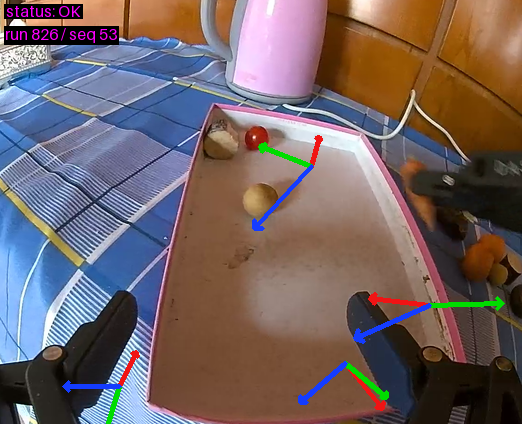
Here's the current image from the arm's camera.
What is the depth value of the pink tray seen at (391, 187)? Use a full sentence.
Seen from the camera, the pink tray seen at (391, 187) lies at a depth of 25.5 cm.
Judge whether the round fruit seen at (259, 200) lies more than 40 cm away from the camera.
no
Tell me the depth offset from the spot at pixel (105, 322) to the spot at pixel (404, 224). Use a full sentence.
Along the optical axis, the spot at pixel (404, 224) lies beyond the spot at pixel (105, 322) by 14.7 cm.
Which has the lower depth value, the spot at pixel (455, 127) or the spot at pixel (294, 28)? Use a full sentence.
Between the spot at pixel (294, 28) and the spot at pixel (455, 127), the nearer to the camera turns out to be the spot at pixel (294, 28).
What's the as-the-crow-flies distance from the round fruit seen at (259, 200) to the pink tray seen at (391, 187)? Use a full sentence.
The 3D distance between the round fruit seen at (259, 200) and the pink tray seen at (391, 187) comes to 13.7 cm.
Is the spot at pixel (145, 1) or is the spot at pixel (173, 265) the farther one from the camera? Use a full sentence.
Of the spot at pixel (145, 1) and the spot at pixel (173, 265), the one farther from the camera is the spot at pixel (145, 1).
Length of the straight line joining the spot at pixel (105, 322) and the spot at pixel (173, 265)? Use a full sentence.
The spot at pixel (173, 265) lies at a distance from the spot at pixel (105, 322) of about 7.8 cm.
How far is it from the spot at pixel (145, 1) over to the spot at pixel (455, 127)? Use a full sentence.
Taking depth into account, the spot at pixel (145, 1) and the spot at pixel (455, 127) are 78.9 cm apart.
